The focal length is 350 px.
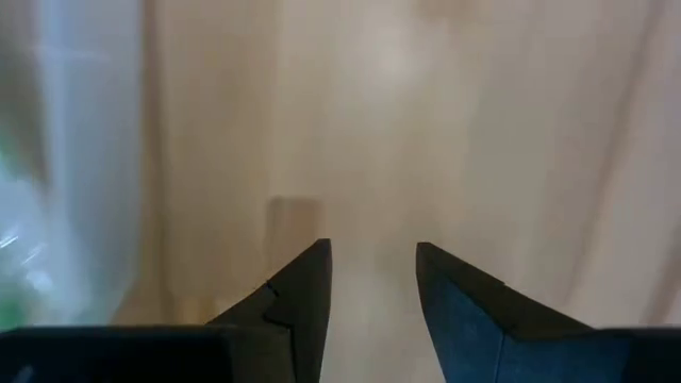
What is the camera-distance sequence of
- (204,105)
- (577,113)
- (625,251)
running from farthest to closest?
(625,251)
(577,113)
(204,105)

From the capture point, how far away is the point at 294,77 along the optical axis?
0.140 metres

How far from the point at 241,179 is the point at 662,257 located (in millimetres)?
230

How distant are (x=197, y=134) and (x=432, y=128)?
10.1 cm

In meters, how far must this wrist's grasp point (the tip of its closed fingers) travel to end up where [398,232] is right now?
0.059

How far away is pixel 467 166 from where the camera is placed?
0.161 m

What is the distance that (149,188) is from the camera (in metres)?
0.146

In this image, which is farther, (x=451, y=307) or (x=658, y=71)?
(x=658, y=71)

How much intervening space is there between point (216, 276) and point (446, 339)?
0.378 feet

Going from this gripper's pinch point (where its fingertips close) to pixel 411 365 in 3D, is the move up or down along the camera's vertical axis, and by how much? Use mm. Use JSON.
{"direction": "down", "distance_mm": 76}

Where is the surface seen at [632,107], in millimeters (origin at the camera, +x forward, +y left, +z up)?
(162, -138, 41)

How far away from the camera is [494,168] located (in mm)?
163

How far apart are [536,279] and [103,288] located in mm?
213

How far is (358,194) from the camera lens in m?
0.158

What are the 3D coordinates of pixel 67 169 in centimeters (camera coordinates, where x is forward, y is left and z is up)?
(13.1, 10.6, 1.0)

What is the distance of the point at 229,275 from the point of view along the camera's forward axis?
16.2 centimetres

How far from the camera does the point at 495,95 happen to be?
0.153 meters

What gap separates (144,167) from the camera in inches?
5.61

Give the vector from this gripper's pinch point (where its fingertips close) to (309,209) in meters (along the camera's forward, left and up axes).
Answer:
(0.048, 0.026, 0.013)

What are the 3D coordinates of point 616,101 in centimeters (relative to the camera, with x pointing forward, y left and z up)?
(16.0, -12.8, 4.4)

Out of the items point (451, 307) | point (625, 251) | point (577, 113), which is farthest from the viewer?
point (625, 251)

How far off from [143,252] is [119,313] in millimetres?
34

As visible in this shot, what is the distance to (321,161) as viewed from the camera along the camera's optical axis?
0.498ft

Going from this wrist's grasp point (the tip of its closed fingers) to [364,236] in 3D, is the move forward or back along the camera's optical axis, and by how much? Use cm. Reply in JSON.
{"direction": "forward", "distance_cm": 5.5}

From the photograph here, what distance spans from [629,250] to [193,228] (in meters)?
0.226

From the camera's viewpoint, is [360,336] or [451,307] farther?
[360,336]
